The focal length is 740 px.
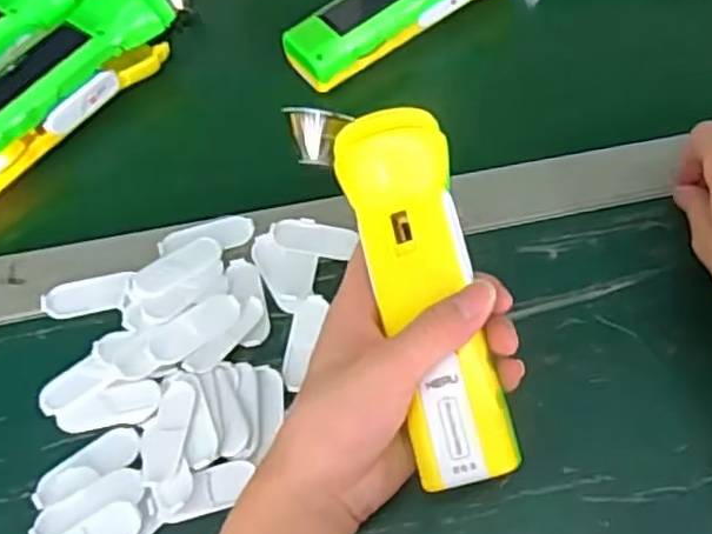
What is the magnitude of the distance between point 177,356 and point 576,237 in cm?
22.6

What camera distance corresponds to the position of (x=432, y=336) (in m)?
0.29

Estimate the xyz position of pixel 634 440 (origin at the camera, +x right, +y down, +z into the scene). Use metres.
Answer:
(0.143, 0.088, 0.358)

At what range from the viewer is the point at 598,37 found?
994mm

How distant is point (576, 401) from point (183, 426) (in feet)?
0.64

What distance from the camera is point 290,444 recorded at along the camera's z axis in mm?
300

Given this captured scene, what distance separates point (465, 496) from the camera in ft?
1.15

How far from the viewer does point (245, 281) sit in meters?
0.41

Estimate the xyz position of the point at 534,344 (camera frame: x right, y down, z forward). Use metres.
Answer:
(0.096, 0.041, 0.382)

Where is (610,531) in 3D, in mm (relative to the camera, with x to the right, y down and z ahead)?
(122, 126, 337)

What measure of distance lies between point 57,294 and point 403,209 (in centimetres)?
19.9

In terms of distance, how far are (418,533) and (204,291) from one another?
16.6cm

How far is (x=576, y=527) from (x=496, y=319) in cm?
11.2

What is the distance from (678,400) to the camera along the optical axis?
14.45 inches

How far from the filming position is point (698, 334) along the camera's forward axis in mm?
383

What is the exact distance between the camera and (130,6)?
45.9cm

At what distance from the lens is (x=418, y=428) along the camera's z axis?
1.015 feet

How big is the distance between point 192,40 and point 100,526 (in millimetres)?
321
